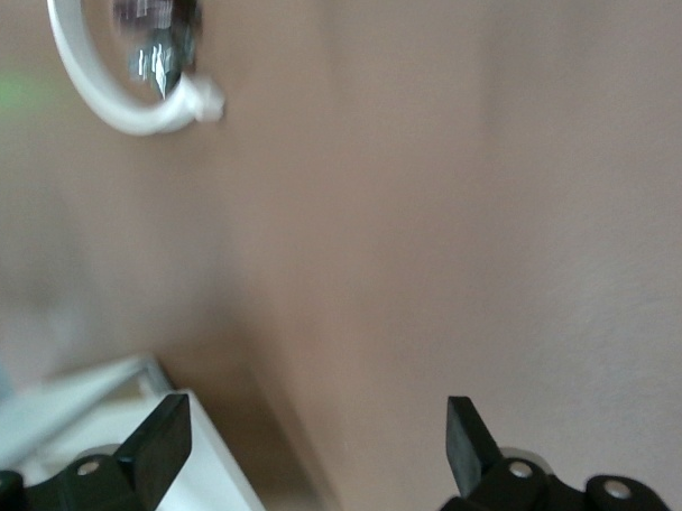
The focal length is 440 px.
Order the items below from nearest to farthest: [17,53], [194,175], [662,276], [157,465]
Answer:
[157,465]
[662,276]
[194,175]
[17,53]

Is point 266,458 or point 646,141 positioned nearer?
point 646,141

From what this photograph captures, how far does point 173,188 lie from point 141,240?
83 mm

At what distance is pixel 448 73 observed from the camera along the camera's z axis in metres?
0.257

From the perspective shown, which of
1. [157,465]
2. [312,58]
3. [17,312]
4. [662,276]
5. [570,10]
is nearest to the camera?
[157,465]

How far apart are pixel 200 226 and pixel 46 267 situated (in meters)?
0.293

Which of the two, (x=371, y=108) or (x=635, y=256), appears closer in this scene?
(x=635, y=256)

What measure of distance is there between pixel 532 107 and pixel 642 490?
20.6 cm

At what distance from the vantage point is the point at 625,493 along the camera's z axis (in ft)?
0.301

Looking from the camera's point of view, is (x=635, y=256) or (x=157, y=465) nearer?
(x=157, y=465)

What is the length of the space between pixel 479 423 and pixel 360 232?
0.209m

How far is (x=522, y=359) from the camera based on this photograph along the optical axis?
0.302 m

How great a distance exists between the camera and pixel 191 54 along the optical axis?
0.331 meters

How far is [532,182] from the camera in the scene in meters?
0.257

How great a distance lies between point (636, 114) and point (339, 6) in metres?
0.182

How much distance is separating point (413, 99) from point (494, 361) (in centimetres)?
19.1

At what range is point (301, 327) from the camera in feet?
1.275

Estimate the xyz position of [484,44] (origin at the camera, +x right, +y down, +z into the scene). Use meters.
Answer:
(0.081, -0.119, 0.242)

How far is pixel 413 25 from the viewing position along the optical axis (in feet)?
0.837

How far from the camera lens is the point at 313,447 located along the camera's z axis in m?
0.442

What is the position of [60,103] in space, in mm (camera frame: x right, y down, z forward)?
(-276, -149, 426)

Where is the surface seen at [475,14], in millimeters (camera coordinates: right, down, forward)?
(74, -134, 239)

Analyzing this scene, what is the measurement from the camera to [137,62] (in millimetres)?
333
